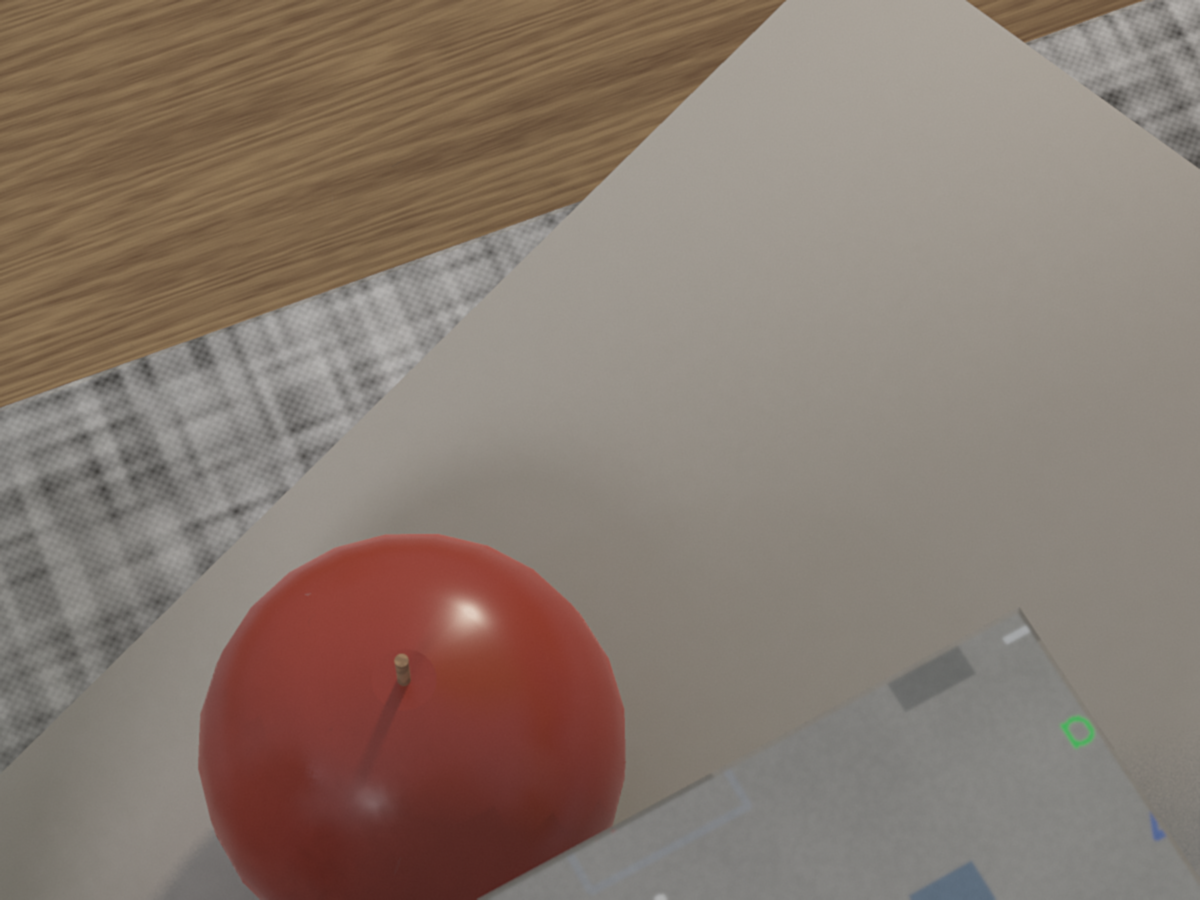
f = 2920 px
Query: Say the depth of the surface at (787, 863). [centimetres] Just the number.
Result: 31.3
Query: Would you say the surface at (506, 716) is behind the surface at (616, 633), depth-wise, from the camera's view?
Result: No
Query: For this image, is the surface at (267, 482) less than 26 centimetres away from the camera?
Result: No
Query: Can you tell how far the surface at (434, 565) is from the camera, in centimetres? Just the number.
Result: 55.7
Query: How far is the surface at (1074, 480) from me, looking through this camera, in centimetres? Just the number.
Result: 64.4
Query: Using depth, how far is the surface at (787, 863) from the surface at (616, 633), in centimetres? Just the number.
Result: 31.5
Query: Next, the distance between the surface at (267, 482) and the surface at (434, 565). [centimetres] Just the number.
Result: 9.5
